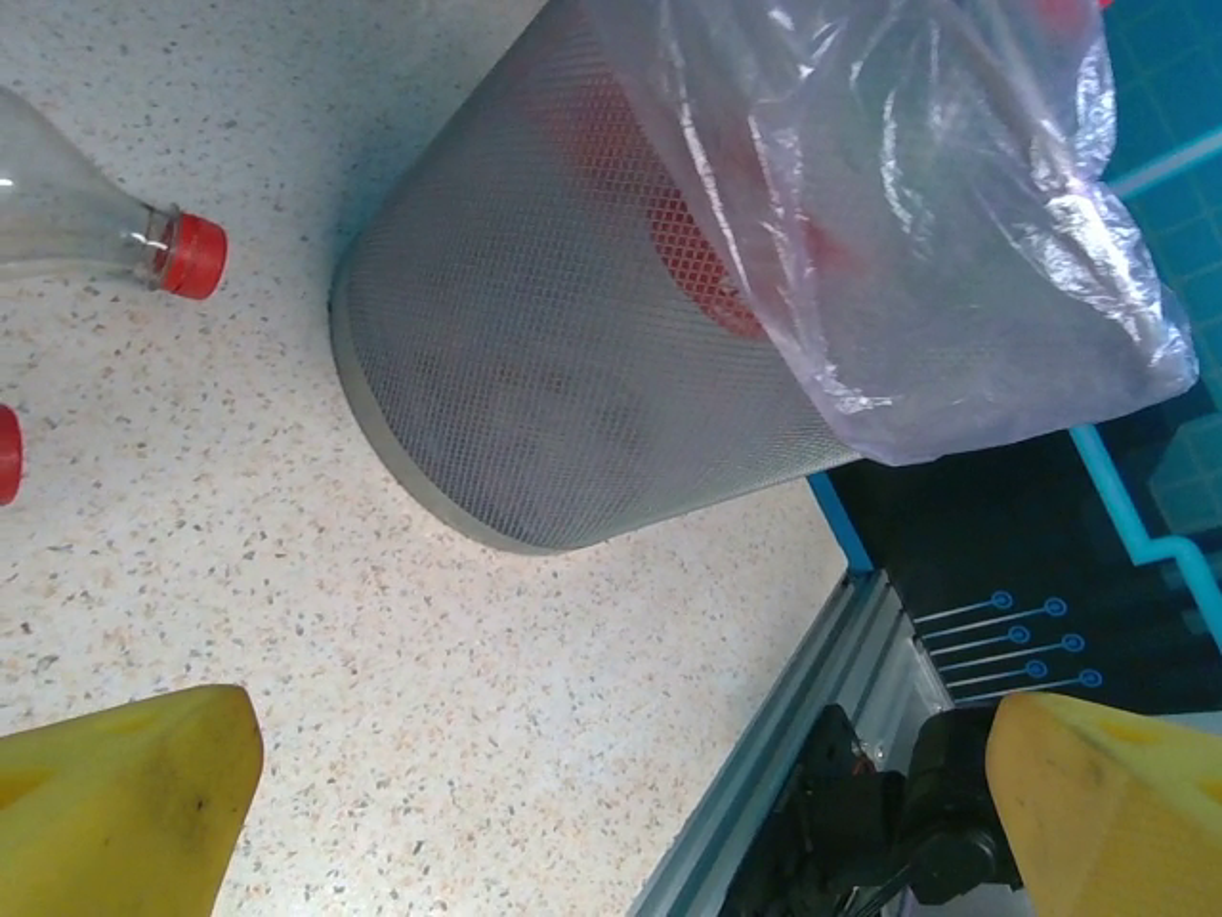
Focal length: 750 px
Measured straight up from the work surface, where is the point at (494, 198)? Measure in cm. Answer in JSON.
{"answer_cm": 12.0}
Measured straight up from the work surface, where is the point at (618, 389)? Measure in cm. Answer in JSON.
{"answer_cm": 12.4}
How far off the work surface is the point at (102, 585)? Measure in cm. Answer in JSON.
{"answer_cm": 0.0}
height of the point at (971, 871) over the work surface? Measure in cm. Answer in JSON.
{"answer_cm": 11.2}
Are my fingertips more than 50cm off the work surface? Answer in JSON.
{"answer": false}
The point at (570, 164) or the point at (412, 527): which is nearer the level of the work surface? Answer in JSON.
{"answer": "point at (412, 527)"}
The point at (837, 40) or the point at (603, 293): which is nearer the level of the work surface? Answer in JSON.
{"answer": "point at (603, 293)"}
